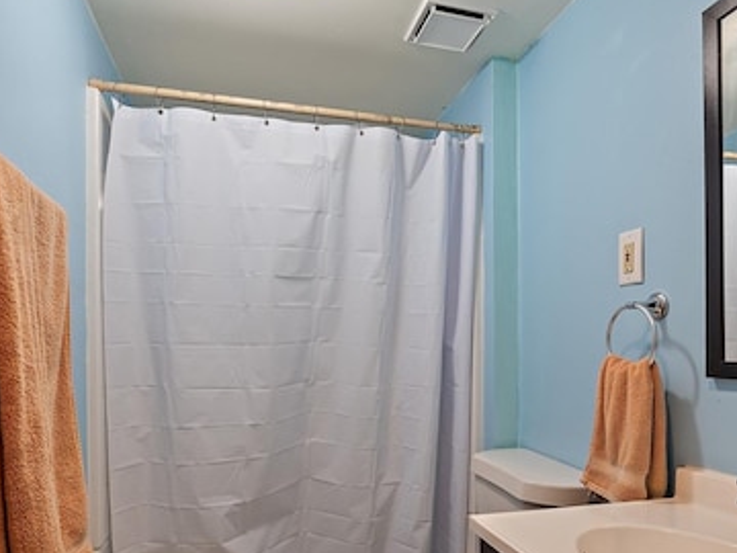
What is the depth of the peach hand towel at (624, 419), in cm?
108.9
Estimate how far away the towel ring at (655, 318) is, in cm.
115.1
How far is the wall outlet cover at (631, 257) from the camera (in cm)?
123.1
